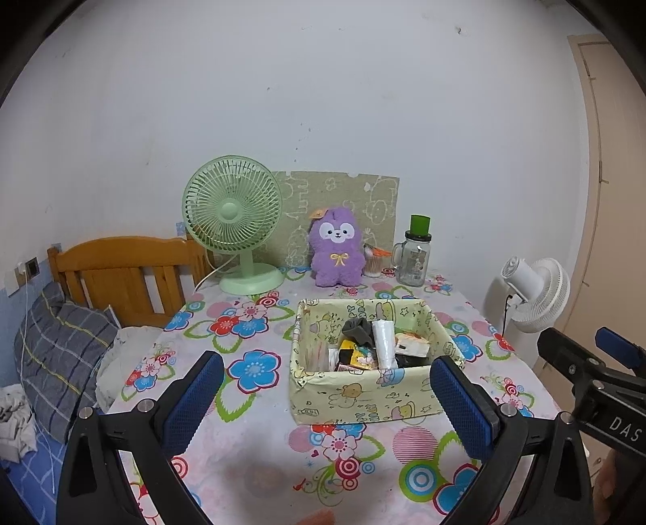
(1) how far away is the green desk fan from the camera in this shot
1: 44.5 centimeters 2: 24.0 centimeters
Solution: 1: 44.5 centimeters
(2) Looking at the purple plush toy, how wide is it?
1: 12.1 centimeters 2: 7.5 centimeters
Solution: 1: 12.1 centimeters
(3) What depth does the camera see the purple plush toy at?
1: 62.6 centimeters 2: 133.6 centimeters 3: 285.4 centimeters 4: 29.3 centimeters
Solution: 1: 62.6 centimeters
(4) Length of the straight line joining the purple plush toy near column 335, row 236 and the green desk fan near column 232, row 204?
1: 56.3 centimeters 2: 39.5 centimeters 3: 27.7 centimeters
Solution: 3: 27.7 centimeters
